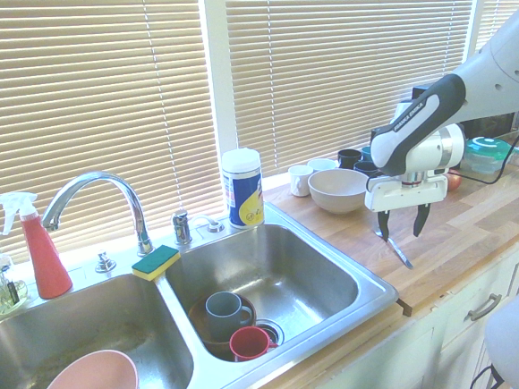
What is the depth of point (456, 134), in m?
0.665
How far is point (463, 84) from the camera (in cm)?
50.5
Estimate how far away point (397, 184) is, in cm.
80.7
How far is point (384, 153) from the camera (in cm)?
66.2
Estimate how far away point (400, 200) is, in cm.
82.6
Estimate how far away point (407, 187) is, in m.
0.819
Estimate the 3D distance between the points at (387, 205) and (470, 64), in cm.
39.3
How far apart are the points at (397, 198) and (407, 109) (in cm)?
28.6
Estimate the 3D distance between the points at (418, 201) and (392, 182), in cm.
9.4
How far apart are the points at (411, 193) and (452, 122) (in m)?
0.312
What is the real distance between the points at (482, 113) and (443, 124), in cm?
5.5
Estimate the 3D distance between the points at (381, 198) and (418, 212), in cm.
12.9
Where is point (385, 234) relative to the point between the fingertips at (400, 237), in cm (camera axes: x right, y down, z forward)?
-4.8, -1.2, -2.8
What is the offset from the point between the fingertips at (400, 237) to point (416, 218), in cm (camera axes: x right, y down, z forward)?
3.6, -4.9, -1.1
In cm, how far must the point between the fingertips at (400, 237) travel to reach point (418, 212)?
7.8
